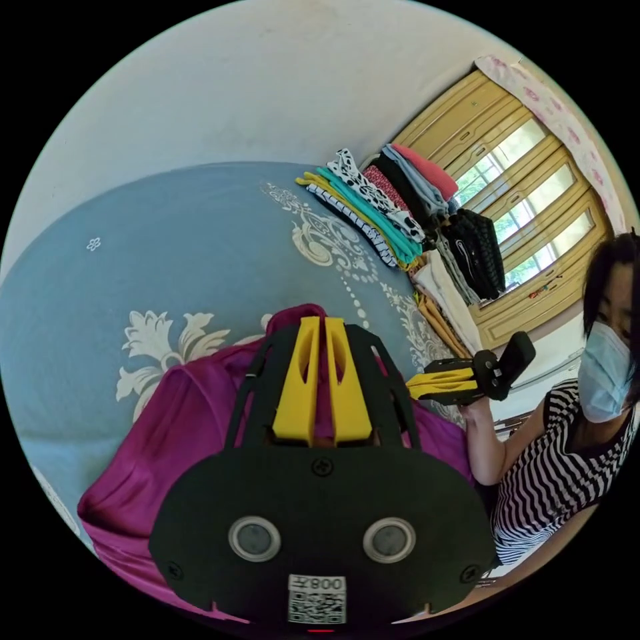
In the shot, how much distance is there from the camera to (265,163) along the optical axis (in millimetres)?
407

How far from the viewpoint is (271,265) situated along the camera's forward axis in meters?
0.26

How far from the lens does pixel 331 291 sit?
0.31m

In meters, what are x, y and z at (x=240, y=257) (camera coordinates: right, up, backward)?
(-0.115, 0.095, -0.234)

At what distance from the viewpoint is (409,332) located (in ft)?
1.28

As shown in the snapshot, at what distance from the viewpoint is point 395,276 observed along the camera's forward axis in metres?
0.49

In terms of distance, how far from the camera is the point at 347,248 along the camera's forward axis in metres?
0.41

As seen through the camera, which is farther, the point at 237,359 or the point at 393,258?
the point at 393,258

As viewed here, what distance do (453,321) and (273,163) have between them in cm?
73.4

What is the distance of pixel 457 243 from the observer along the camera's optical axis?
0.66 metres

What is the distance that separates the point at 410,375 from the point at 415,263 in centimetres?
31.4

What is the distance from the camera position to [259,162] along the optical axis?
15.48 inches

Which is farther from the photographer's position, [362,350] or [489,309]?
[489,309]

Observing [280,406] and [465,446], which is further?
[465,446]

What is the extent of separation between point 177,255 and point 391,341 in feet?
1.21

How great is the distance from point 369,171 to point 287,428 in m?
1.01

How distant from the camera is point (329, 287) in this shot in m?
0.31

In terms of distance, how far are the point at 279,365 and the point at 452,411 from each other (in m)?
0.49

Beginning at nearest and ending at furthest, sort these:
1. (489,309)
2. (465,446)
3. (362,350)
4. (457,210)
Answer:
1. (362,350)
2. (465,446)
3. (457,210)
4. (489,309)

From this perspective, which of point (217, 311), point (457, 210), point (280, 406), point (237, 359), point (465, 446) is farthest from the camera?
point (457, 210)

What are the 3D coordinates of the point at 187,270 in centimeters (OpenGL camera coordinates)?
(-16.2, 6.6, -18.2)

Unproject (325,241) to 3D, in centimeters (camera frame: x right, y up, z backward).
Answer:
(0.4, 17.6, -36.7)

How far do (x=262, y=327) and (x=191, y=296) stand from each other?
0.09 meters
